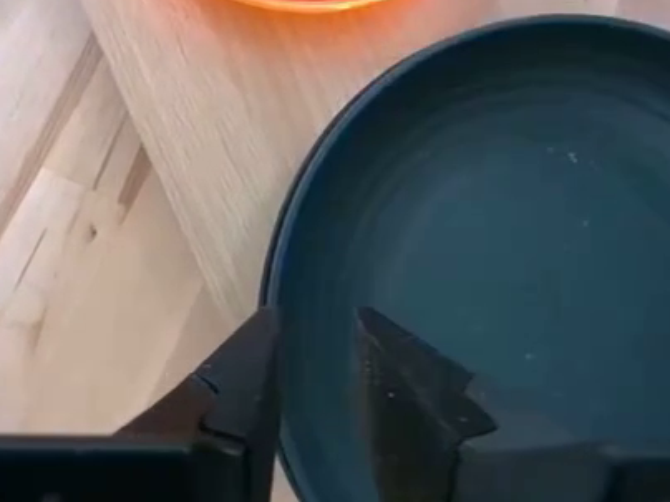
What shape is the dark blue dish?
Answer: The dark blue dish is round.
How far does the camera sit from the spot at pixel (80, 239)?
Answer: 8.9 in
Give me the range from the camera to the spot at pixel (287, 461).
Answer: 6.0 in
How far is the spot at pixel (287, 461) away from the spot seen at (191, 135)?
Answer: 4.7 in
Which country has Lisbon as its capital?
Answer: Portugal
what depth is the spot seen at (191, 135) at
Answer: 7.7 in
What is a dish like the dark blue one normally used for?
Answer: It is normally used for holding or serving food.
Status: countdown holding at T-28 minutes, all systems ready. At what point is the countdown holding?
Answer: T-28 minutes
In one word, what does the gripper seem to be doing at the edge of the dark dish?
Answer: Grasping
